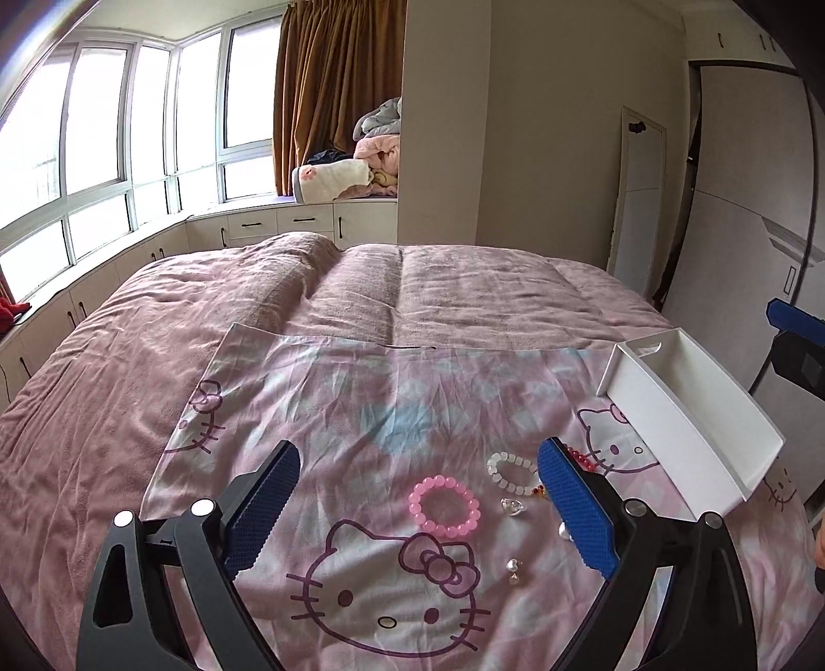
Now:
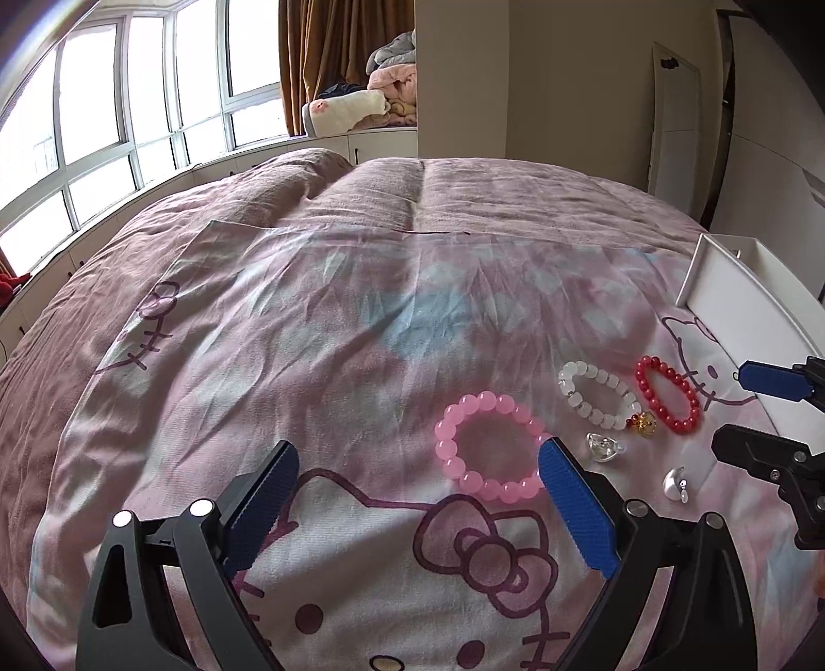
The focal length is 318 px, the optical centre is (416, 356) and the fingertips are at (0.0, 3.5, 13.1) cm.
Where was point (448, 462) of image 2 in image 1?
[416, 515]
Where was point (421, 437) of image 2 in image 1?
[400, 501]
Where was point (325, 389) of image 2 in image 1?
[344, 475]
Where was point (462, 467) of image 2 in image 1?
[424, 518]
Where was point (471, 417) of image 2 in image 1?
[429, 490]
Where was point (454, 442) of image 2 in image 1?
[419, 504]
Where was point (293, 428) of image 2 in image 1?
[328, 498]
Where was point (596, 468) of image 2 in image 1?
[510, 519]
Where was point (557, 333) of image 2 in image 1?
[490, 433]
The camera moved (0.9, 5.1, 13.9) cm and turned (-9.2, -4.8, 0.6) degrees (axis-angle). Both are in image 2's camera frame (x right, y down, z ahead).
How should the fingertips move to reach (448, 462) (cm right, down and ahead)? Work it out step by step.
Match in image 1: (416, 515)
Lens distortion: small
Corrected for the turn = (416, 515) rotated by (9.2, 4.8, -0.6) degrees = (443, 456)
Shift in y = 456 - 462 = -6 px, too small to triangulate
Depth by eye ~ 16.5 cm
Right of the camera ~ 1.8 cm
Down from the camera ~ 5.8 cm
From the fingertips = (right, down, depth) - fingertips = (1.8, 5.8, 16.5) - (0.0, 3.5, 13.1) = (1.8, 2.3, 3.4) cm
Between the fingers? no
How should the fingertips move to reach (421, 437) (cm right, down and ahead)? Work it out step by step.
Match in image 1: (400, 501)
Lens distortion: small
Corrected for the turn = (400, 501) rotated by (9.2, 4.8, -0.6) degrees = (428, 443)
Shift in x = 428 - 421 = 7 px, too small to triangulate
Depth by eye ~ 17.4 cm
Right of the camera = (x - centre x) * depth / focal length = (421 - 416) * 17.4 / 318 = 0.3 cm
Down from the camera = (y - centre y) * depth / focal length = (437 - 356) * 17.4 / 318 = 4.4 cm
From the fingertips = (right, down, depth) - fingertips = (0.3, 4.4, 17.4) - (0.0, 3.5, 13.1) = (0.3, 0.9, 4.3) cm
Between the fingers? no
